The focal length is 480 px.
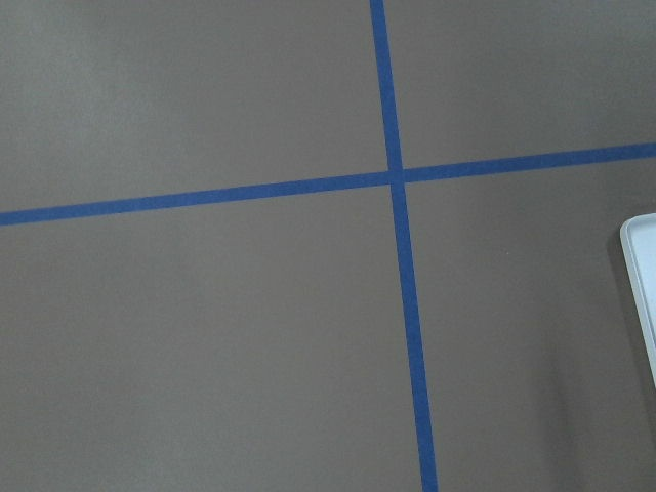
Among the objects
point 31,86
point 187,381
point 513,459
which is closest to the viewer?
point 513,459

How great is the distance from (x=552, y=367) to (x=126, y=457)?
29.2 cm

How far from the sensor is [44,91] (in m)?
0.362

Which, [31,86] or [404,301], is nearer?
[404,301]

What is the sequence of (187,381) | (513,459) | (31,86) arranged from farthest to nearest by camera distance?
(31,86)
(187,381)
(513,459)

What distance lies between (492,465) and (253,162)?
259 millimetres

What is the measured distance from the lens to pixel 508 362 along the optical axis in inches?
12.28

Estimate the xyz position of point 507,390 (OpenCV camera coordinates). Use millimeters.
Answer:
(117, 92, 310)

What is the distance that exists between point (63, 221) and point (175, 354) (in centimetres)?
12.9

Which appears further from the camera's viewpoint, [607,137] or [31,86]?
[31,86]

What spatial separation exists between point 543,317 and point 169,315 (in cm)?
25.4

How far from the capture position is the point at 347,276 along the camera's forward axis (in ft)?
1.073

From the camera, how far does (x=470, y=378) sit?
1.026 feet

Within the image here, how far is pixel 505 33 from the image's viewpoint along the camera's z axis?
13.28 inches

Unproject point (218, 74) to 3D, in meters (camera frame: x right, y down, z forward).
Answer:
(-0.081, -0.129, 0.352)

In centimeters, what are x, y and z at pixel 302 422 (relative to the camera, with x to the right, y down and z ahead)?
(-1.7, 11.6, 31.8)

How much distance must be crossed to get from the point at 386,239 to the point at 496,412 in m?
0.133

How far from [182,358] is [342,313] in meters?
0.115

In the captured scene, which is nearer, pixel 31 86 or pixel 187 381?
pixel 187 381

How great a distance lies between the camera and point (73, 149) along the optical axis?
354 mm

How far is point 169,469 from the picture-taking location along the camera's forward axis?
322mm

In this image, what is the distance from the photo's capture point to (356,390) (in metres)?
0.318

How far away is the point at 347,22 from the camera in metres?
0.348
